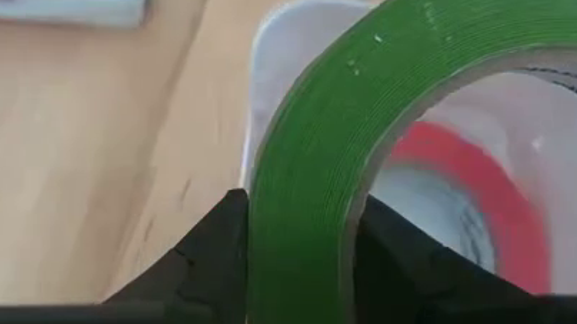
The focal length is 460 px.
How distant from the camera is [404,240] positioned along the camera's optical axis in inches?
3.16

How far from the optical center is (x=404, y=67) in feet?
0.281

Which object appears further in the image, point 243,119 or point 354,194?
point 243,119

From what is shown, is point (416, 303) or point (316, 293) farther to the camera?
point (316, 293)

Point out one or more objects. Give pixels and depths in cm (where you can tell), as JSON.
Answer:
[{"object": "red roll", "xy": [483, 191]}, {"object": "green tape roll", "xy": [469, 56], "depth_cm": 8.6}]

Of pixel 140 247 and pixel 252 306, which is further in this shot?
pixel 140 247

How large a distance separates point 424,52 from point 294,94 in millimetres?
25

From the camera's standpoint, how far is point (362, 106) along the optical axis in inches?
3.38

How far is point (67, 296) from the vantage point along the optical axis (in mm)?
207

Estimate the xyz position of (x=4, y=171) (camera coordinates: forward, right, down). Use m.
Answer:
(0.210, -0.134, 0.005)

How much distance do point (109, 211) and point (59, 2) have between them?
0.099 m

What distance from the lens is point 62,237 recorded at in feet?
0.686

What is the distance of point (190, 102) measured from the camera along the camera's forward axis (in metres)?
0.223

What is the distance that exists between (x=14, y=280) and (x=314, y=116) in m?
0.187

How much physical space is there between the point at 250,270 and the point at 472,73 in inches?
2.16

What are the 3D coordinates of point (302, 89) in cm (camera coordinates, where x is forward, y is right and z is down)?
(8.5, 0.2, -1.3)

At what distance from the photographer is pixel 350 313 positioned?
89 mm

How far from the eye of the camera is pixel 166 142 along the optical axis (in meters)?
0.219
